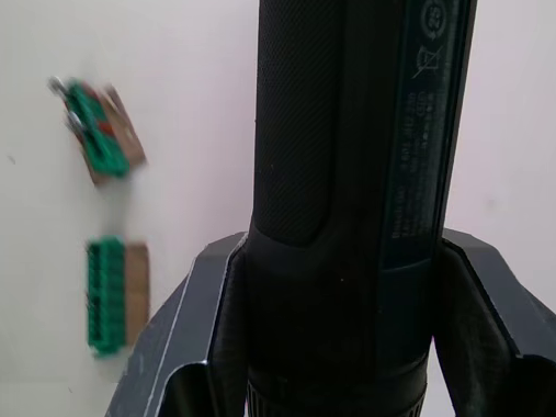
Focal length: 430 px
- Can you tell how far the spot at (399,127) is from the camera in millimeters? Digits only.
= 62
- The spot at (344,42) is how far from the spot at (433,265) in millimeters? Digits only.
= 41
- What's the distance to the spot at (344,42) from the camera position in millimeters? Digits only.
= 60
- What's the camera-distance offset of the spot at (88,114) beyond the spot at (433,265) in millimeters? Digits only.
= 116
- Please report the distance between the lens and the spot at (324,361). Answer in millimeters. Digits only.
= 74
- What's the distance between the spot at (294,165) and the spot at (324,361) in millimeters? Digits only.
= 35
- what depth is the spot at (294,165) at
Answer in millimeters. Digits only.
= 68
